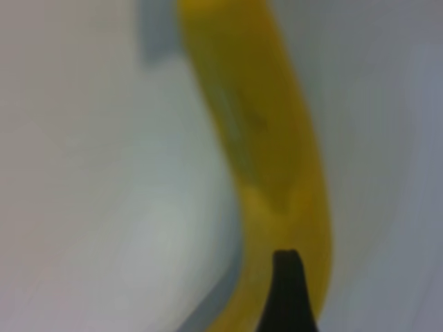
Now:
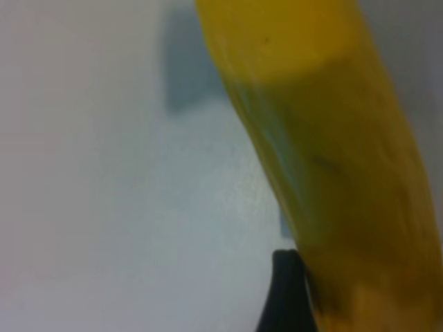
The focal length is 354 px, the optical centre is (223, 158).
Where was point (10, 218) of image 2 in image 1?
[19, 186]
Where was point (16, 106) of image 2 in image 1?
[40, 90]
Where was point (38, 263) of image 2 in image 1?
[39, 229]
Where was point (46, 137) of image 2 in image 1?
[63, 117]
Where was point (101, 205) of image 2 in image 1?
[105, 175]
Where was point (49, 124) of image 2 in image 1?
[68, 107]
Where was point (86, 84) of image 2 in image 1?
[105, 76]
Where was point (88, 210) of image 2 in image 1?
[93, 180]
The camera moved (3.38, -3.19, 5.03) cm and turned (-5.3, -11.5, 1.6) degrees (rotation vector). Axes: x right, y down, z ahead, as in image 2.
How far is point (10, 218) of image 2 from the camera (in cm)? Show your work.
Same point in image 1: (19, 186)
Lens distortion: small
Corrected for the turn = (19, 186) rotated by (5.3, 11.5, -1.6) degrees = (106, 156)
Disparity in x = 106 - 10 = 96 px
Pixels from centre = 106 - 223 = -117 px
Depth = (focal length * move right - pixels from centre * move ahead) / disparity = (354 * 3.38 - (-117) * 5.03) / 96 = (1196.52 - (-588.51)) / 96 = 1785.03 / 96 = 18.6 cm
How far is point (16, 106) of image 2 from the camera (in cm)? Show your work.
Same point in image 1: (40, 90)
Lens distortion: small
Corrected for the turn = (40, 90) rotated by (5.3, 11.5, -1.6) degrees = (118, 66)
Disparity in x = 118 - 16 = 102 px
Pixels from centre = 118 - 223 = -105 px
Depth = (focal length * move right - pixels from centre * move ahead) / disparity = (354 * 3.38 - (-105) * 5.03) / 102 = (1196.52 - (-528.15)) / 102 = 1724.67 / 102 = 16.9 cm
